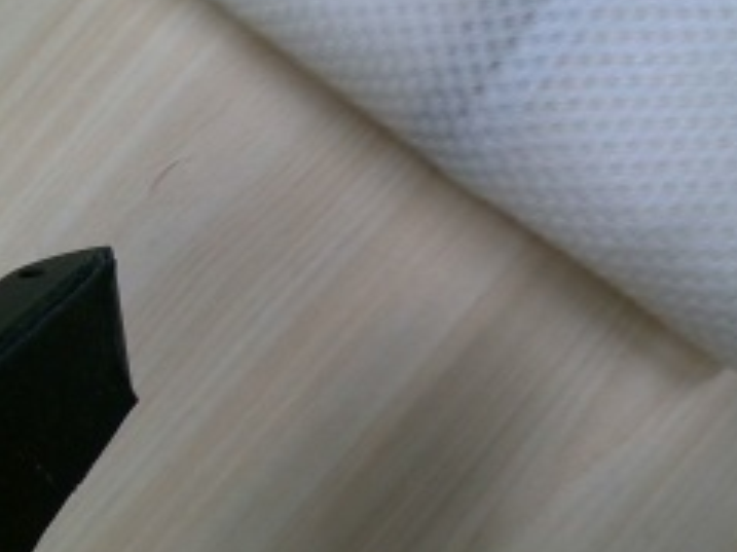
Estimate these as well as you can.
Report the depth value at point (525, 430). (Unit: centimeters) 14.8
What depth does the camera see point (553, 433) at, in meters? 0.148
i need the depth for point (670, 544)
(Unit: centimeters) 14.4
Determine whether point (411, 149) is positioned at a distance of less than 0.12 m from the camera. No.
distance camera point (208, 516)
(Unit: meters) 0.146
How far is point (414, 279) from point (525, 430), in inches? 1.6
